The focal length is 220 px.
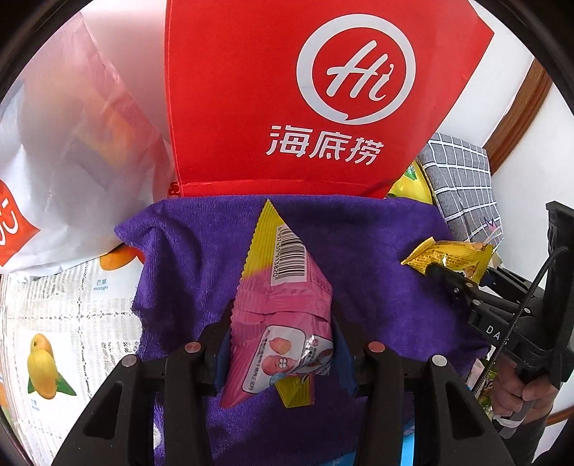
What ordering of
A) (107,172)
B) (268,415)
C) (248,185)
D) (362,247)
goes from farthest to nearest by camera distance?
1. (362,247)
2. (248,185)
3. (268,415)
4. (107,172)

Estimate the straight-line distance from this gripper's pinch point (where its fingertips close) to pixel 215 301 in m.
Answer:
0.061

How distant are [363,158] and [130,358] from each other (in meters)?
0.203

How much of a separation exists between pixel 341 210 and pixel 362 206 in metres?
0.025

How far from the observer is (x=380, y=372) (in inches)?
2.32

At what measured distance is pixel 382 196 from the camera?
0.761 feet

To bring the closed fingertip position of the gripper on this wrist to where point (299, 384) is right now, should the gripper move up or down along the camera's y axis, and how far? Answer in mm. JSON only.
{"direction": "down", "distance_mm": 38}

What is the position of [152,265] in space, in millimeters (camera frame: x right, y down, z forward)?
(-90, 11, 132)

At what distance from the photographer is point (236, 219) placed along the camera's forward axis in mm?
180

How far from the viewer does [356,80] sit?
101 mm

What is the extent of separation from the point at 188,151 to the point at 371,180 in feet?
0.541

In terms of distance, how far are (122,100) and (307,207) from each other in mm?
182

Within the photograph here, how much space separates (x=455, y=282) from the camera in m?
0.141

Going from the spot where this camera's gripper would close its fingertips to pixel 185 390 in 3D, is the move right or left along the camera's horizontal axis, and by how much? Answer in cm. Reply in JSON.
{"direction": "left", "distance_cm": 2.9}

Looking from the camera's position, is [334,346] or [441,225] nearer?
[334,346]

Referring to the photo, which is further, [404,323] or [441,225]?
[441,225]

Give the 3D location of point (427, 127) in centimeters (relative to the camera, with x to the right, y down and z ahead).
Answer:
(12.7, -10.8, 14.1)

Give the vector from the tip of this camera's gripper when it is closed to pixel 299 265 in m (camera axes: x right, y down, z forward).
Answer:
(0.008, -0.027, -0.029)

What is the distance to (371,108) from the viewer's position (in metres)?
0.122

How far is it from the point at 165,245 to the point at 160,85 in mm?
173

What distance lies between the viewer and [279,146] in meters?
0.143

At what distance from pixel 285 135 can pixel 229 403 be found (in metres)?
0.154

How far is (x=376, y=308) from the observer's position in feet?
0.625

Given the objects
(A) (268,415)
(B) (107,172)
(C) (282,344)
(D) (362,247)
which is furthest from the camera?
(D) (362,247)

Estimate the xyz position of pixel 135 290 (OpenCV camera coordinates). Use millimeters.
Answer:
(-121, 34, 149)

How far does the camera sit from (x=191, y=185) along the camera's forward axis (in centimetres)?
15.6

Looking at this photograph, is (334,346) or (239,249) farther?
(239,249)
